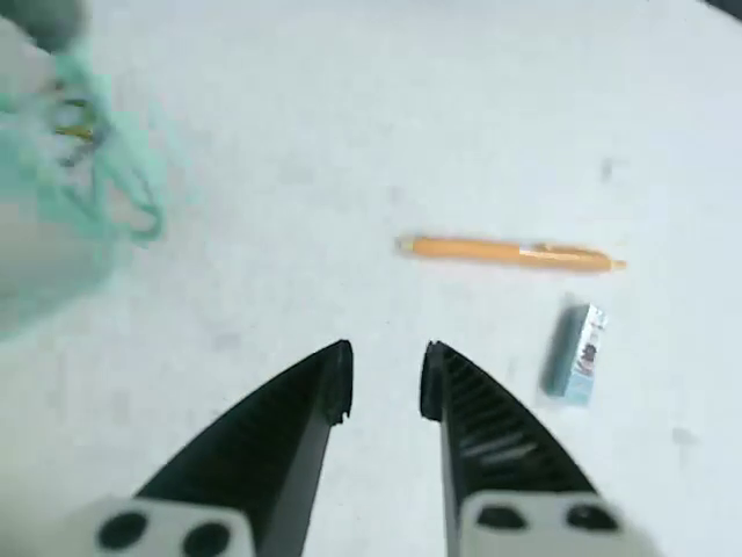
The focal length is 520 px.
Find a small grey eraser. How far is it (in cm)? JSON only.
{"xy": [574, 354], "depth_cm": 32.8}
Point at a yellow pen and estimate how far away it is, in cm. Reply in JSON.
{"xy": [510, 252], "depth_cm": 33.5}
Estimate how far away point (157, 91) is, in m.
0.298
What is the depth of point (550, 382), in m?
0.330
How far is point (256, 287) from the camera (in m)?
0.293
